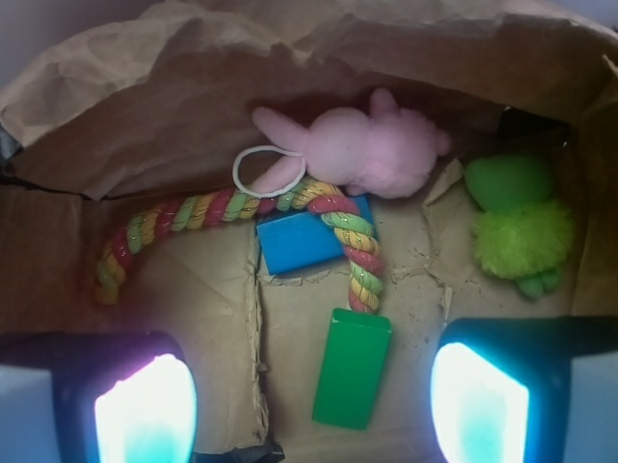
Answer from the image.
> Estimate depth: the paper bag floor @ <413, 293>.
18.2 centimetres
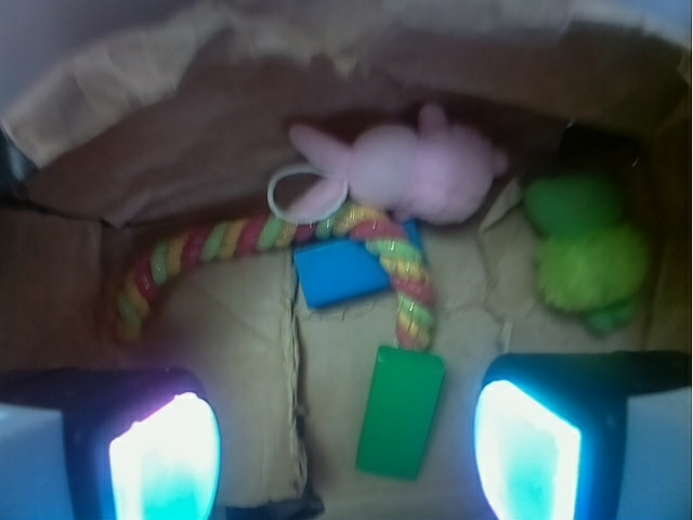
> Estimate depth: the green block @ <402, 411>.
16.3 centimetres
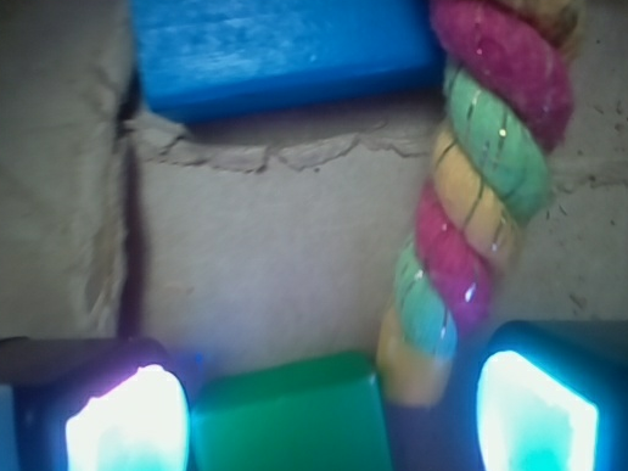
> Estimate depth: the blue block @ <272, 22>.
5.3 centimetres
